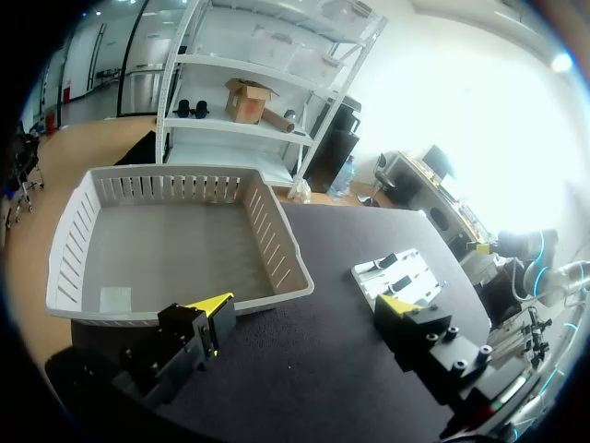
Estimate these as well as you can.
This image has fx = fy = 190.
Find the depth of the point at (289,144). I'd estimate 1.79m.
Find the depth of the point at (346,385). I'd estimate 0.20m.
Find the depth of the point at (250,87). I'd estimate 0.92m.
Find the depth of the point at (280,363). I'd estimate 0.20m.
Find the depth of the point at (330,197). I'd estimate 2.07m.
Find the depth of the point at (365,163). I'd estimate 2.41m.
